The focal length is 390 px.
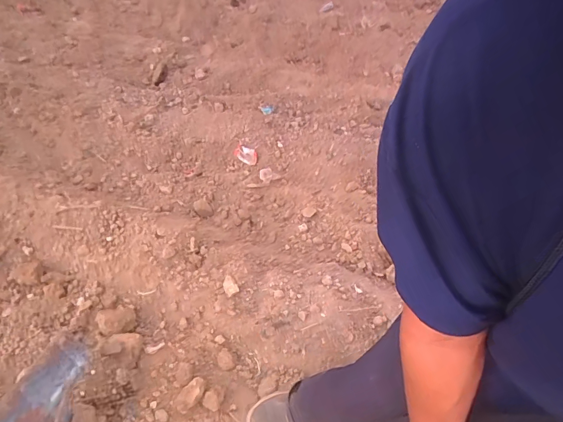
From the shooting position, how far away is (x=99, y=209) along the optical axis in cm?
158.1

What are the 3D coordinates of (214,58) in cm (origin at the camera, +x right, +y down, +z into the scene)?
(-45.7, -104.2, 265.1)

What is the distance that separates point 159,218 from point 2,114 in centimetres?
152.0

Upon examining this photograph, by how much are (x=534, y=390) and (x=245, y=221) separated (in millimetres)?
1441

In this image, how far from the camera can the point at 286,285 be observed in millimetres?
1391

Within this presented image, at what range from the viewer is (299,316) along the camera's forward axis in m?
1.33

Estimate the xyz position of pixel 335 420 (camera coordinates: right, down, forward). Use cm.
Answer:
(10.1, 39.5, 73.2)

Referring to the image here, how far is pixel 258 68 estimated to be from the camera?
2.55m

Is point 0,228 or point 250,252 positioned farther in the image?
point 0,228

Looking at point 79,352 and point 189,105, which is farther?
point 189,105

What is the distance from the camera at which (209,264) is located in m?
1.43

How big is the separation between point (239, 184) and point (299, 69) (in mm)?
1115

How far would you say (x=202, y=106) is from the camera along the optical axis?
7.399 feet

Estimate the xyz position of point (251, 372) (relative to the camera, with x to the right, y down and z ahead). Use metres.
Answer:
(-0.102, 0.547, 1.319)

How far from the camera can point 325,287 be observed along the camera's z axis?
1.40 meters

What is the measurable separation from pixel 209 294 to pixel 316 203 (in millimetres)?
650

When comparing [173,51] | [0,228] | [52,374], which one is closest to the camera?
[52,374]

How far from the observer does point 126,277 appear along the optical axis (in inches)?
58.48

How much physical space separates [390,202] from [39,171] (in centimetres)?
203.2

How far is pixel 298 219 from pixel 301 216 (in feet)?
0.07

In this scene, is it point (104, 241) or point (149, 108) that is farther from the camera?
point (149, 108)

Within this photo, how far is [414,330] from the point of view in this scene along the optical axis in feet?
1.32

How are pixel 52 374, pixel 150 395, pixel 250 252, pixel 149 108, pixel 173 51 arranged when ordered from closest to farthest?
pixel 52 374 → pixel 150 395 → pixel 250 252 → pixel 149 108 → pixel 173 51
